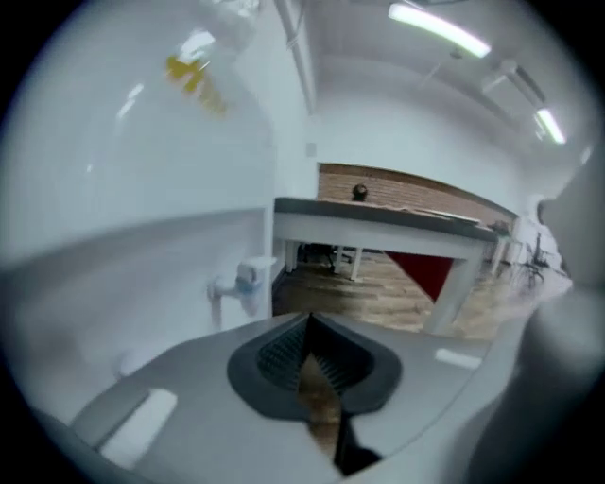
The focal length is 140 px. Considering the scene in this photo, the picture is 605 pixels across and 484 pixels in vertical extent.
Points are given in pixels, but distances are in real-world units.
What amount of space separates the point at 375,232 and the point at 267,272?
19.1 centimetres

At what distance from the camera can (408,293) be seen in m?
1.148

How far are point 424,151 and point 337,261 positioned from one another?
219.6 centimetres

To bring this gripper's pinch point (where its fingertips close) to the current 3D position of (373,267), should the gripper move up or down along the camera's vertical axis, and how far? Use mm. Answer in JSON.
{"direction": "down", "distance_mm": 279}

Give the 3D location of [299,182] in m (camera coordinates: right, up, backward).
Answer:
(-0.066, 0.681, -1.577)

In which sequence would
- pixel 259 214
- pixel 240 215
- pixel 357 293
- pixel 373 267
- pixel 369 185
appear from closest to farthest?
pixel 240 215
pixel 259 214
pixel 357 293
pixel 373 267
pixel 369 185

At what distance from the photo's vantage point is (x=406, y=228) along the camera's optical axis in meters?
0.211

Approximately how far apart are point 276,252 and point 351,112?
7.161 ft

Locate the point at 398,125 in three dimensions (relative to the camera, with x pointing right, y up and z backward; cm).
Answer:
(138.7, 173.5, -154.0)

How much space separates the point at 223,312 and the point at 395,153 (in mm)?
2515

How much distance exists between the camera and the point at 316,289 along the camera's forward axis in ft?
4.008

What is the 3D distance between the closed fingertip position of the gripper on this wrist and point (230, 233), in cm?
10.9

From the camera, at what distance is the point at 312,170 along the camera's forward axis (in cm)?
188.7

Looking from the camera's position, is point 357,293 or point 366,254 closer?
point 357,293

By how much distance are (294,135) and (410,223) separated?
1.342 metres

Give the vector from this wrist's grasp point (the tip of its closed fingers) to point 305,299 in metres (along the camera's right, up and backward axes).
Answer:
(-0.001, -0.404, -0.979)

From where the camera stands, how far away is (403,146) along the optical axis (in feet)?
5.377

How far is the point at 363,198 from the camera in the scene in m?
1.568

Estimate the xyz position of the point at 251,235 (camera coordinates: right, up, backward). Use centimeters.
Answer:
(-6.8, 0.8, -17.6)

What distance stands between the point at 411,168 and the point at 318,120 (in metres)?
1.555

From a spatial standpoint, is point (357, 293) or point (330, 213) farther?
point (357, 293)

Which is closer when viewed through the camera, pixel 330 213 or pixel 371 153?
pixel 330 213

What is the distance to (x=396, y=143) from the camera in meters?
1.637

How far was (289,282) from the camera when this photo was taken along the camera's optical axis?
131.2 cm

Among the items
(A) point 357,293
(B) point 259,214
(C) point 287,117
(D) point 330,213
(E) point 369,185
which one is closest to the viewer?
(B) point 259,214

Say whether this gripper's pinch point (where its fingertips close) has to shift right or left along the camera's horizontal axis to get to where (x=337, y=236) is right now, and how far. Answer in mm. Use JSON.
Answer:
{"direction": "right", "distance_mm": 48}

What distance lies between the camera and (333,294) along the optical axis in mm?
1164
